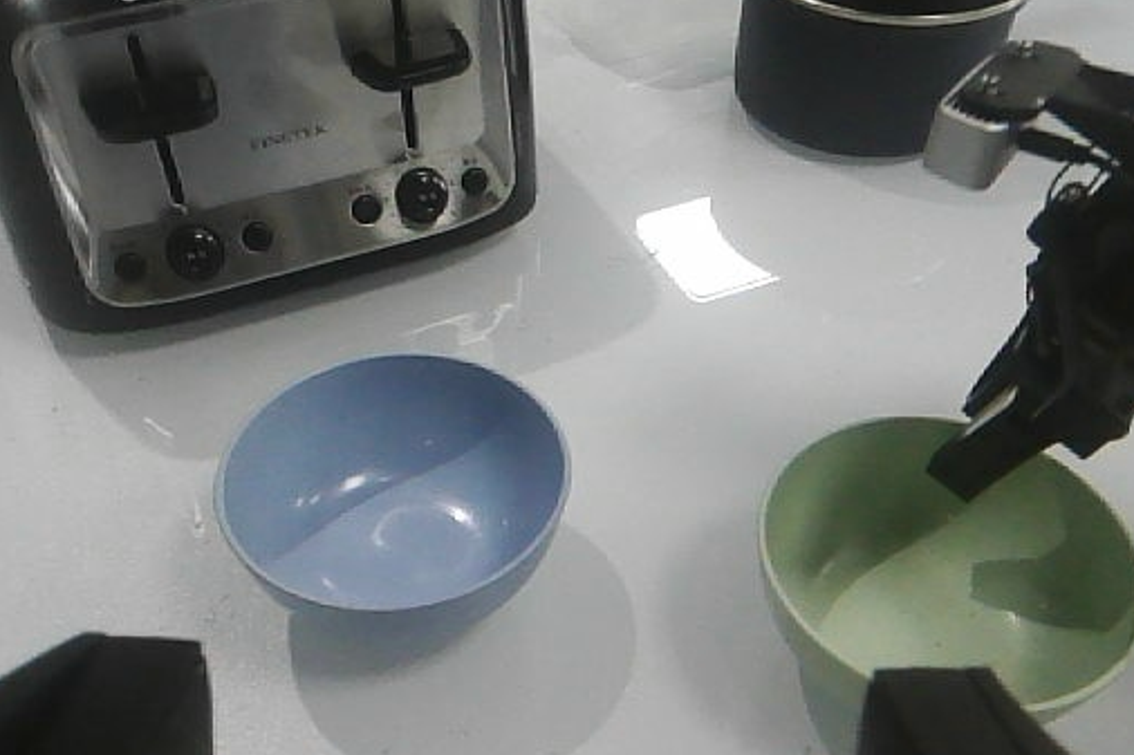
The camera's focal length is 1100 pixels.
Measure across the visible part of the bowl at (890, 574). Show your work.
Physical size ~ 13.3 cm
Edges: (772, 609), (1127, 534)
Size in pixels = sqrt((1127 - 772)**2 + (609 - 534)**2) = 363 px
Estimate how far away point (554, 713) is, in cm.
41.4
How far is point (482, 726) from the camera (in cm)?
41.1
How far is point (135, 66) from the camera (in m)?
0.47
